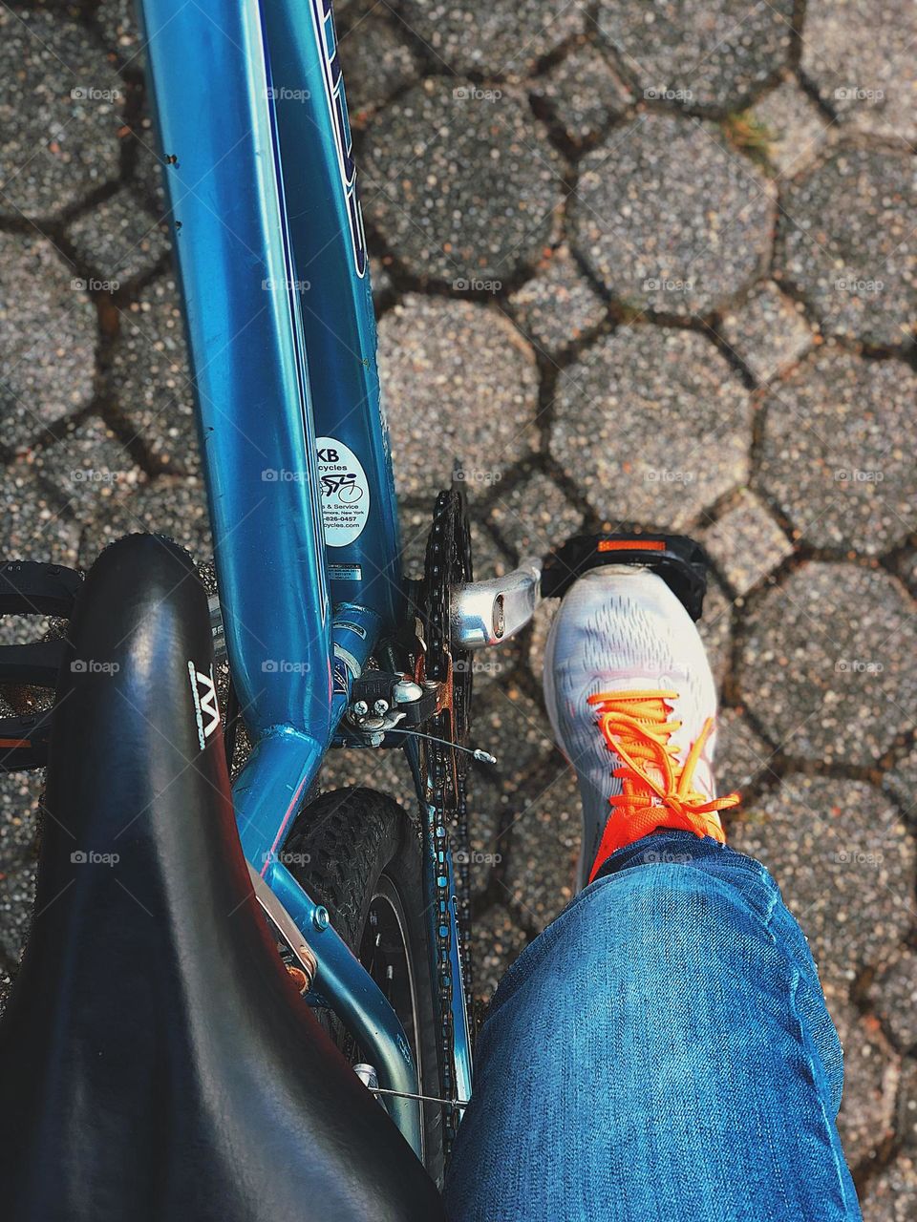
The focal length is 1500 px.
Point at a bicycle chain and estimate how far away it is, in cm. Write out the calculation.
Position in the image: (450, 764)
Edges: (445, 495), (450, 1146)
Size in pixels = √((450 - 445)² + (1146 - 495)²) = 651 px
Physical size ≈ 35.4 cm
Depth = focal length · physical size / size in pixels = 1500 · 35.4 / 651 = 81.6 cm
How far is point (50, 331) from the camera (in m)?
1.024
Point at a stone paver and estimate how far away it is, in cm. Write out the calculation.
Position in the image: (671, 217)
Edges: (599, 145), (743, 287)
Size in pixels = √((743 - 599)² + (287 - 145)²) = 202 px
Physical size ≈ 14.0 cm
Depth = focal length · physical size / size in pixels = 1500 · 14.0 / 202 = 104.0 cm
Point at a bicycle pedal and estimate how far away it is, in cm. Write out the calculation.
Position in the image: (637, 554)
Edges: (544, 558), (706, 568)
Size in pixels = √((706 - 544)² + (568 - 558)²) = 162 px
Physical size ≈ 10.7 cm
Depth = focal length · physical size / size in pixels = 1500 · 10.7 / 162 = 99.1 cm
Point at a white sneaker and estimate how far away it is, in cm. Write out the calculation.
Position in the image: (632, 711)
Edges: (612, 565), (650, 832)
Size in pixels = √((650 - 612)² + (832 - 565)²) = 270 px
Physical size ≈ 17.3 cm
Depth = focal length · physical size / size in pixels = 1500 · 17.3 / 270 = 96.1 cm
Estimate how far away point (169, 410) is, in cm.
101.8
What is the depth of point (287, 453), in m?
0.677
